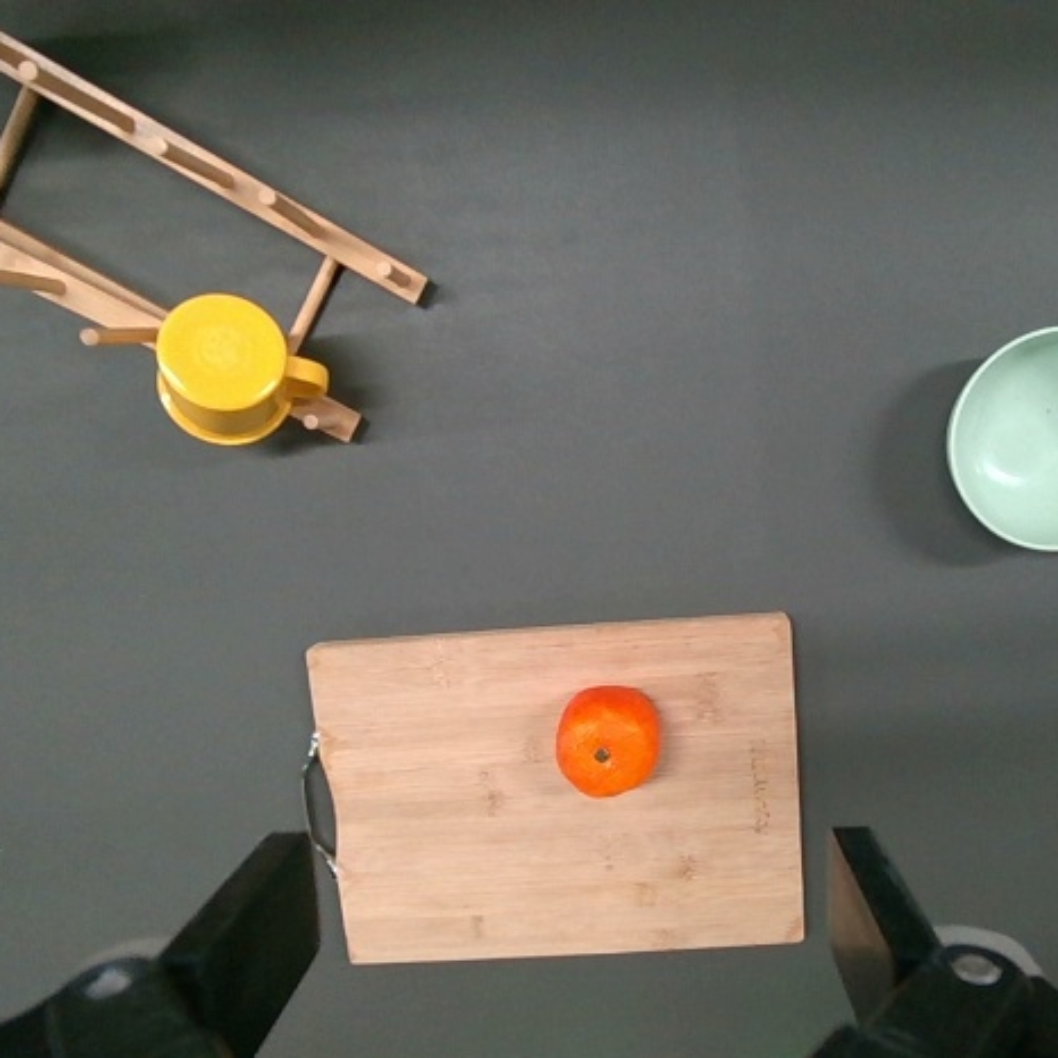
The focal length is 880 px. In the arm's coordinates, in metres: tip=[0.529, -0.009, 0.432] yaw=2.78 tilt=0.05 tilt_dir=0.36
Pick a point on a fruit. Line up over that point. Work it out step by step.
Fruit: at (609, 741)
Spot straight below the gripper: (642, 566)
Offset right in the picture ≈ -0.021 m
Offset up in the picture ≈ -0.099 m
Picture right, in the arm's axes = (cos(yaw), sin(yaw)) = (cos(2.78), sin(2.78)) = (-0.935, 0.354)
Picture up, in the arm's axes = (-sin(yaw), cos(yaw)) = (-0.354, -0.935)
Move = offset right * picture right + offset up * picture up = -0.021 * (-0.935, 0.354) + (-0.099) * (-0.354, -0.935) = (0.055, 0.085) m
Goal = tip + move = (0.529, -0.009) + (0.055, 0.085) = (0.584, 0.076) m
Distance to move = sqrt(0.055^2 + 0.085^2) = 0.101 m
Lined up to begin with (within 0.02 m)? 0.101 >= 0.02, so no
